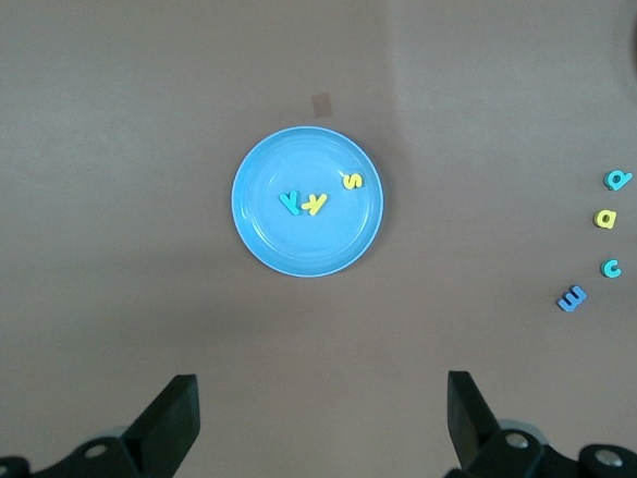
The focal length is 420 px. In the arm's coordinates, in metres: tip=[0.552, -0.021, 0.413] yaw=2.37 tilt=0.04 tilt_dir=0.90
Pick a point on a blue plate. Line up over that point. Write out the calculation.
Blue plate: at (298, 162)
Where the gripper would land: (343, 228)
Gap right in the image ≈ -0.057 m
Gap up in the image ≈ 0.089 m
Image right, in the arm's axes = (cos(yaw), sin(yaw)) = (cos(2.37), sin(2.37)) = (-0.717, 0.697)
Image up, in the arm's axes = (-sin(yaw), cos(yaw)) = (-0.697, -0.717)
Move = gap right × image right + gap up × image up = -0.057 × (-0.717, 0.697) + 0.089 × (-0.697, -0.717) = (-0.021, -0.104) m
Target = tip + move = (0.552, -0.021) + (-0.021, -0.104) = (0.531, -0.125) m
Length of the move = √((-0.021)² + (-0.104)²) = 0.106 m
Already lined up (within 0.02 m)? 0.106 ≥ 0.02, so no
